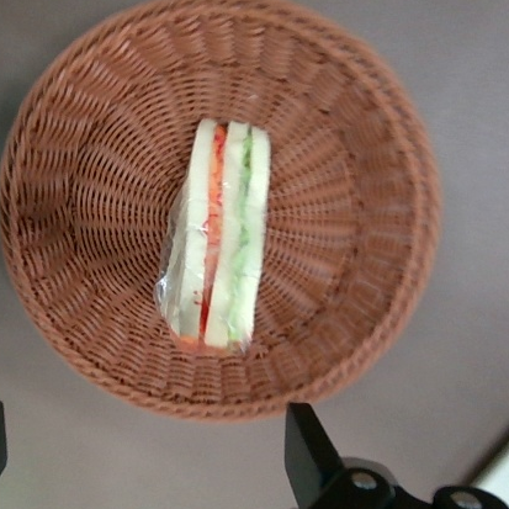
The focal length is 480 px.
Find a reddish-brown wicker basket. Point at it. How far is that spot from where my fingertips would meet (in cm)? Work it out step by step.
Where the fingertips would meet: at (149, 409), depth: about 16.3 cm
Reddish-brown wicker basket: at (84, 101), depth: about 32.8 cm
Forward = object depth - fingertip depth = 32.8 - 16.3 = 16.5 cm
Right of the fingertips: about -5.7 cm
Down from the fingertips: about -15.9 cm
Total distance = sqrt(forward^2 + right^2 + down^2) = sqrt(16.5^2 + (-5.7)^2 + (-15.9)^2) = 23.6 cm
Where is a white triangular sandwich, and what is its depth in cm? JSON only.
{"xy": [215, 234], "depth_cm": 28.5}
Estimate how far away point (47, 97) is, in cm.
30.4
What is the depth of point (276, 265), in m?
0.360
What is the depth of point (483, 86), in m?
0.321
